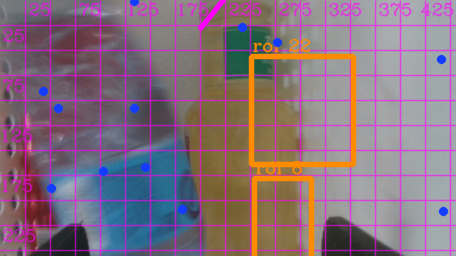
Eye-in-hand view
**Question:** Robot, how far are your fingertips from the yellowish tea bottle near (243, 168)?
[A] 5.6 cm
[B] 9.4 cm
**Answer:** [B]

